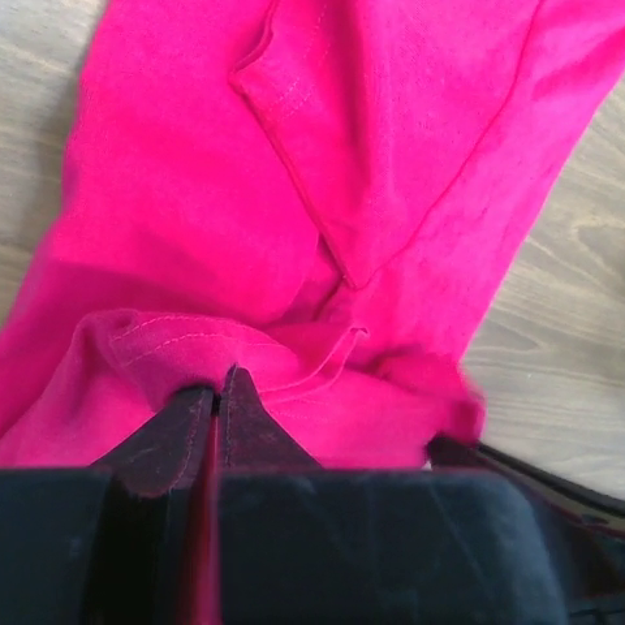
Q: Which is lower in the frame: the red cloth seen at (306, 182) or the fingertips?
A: the fingertips
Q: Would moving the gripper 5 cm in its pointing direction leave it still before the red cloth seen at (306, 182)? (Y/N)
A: Y
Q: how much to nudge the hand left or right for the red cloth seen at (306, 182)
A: 3.0 cm to the right
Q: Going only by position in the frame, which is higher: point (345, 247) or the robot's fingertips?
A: point (345, 247)
